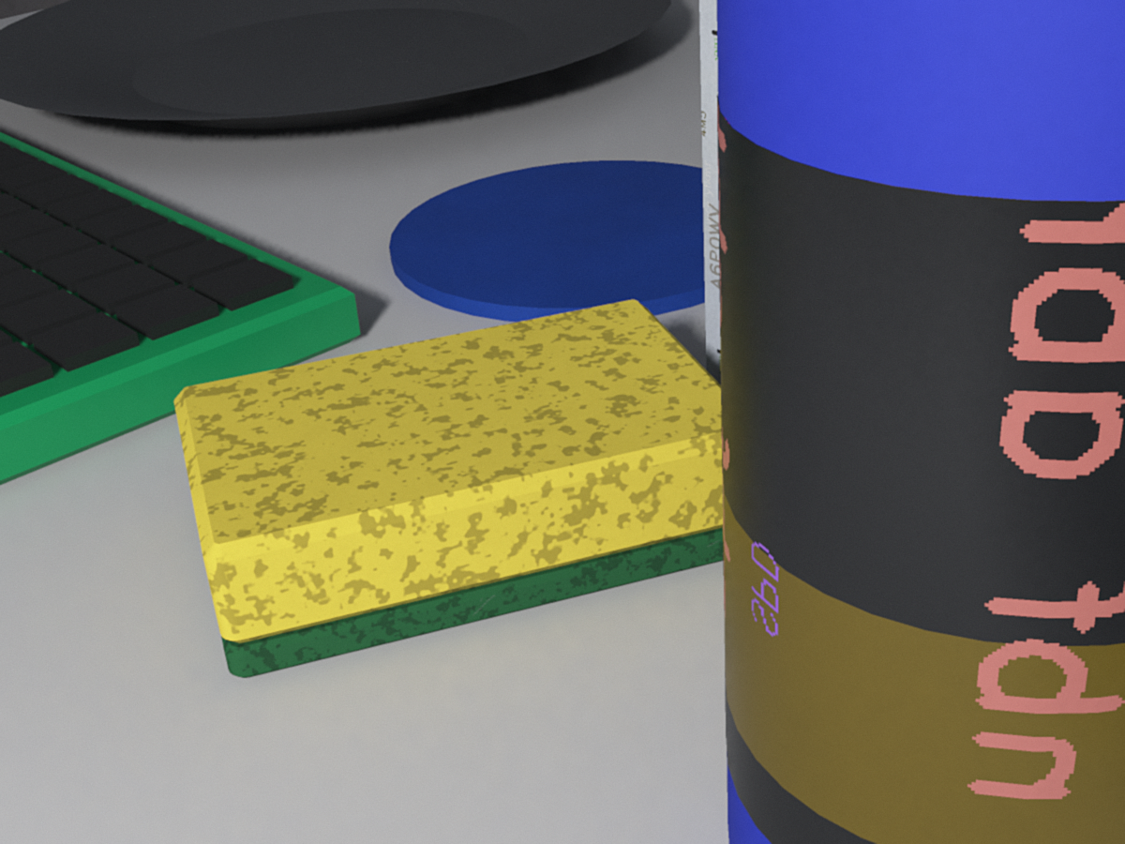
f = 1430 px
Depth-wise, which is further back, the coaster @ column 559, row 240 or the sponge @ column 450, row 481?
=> The coaster is further.
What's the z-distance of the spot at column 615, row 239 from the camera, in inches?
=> 14.2 inches, roughly.
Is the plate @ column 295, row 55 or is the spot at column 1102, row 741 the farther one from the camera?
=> The plate @ column 295, row 55 is further.
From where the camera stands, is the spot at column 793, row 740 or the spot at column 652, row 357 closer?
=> The spot at column 793, row 740 sits closer.
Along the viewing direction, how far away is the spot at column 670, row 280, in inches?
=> About 13.2 inches from the camera.
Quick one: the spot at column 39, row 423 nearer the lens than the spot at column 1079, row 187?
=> no
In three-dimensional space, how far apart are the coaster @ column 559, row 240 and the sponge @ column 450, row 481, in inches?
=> Best guess: 5.9 inches.
